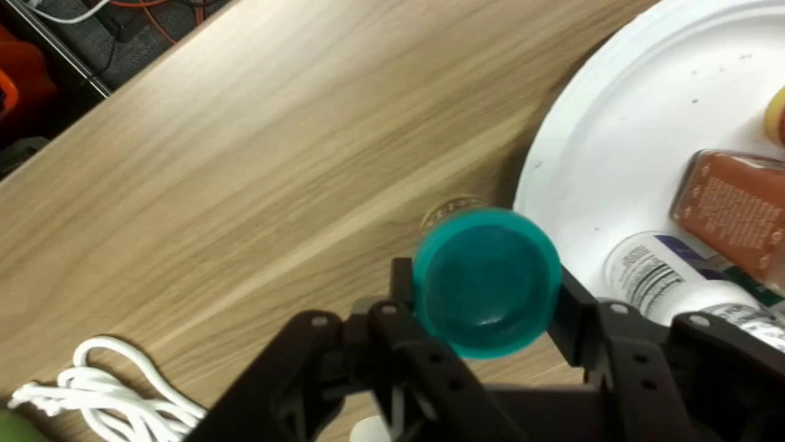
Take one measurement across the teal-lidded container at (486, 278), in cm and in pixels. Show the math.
Actual size ≈ 4.9 cm
Edge pixels: (413, 262), (556, 299)
Size in the image = √((556 − 413)² + (299 − 262)²) = 148 px
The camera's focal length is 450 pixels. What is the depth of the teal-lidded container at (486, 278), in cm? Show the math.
Depth = focal length × actual size ÷ size in the image = 450 × 4.9 ÷ 148 = 14.9 cm
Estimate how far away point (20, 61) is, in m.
1.044
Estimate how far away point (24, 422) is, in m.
0.310
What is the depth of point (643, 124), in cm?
23.1
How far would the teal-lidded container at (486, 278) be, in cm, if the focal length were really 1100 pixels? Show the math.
Depth = focal length × actual size ÷ size in the image = 1100 × 4.9 ÷ 148 = 36.4 cm
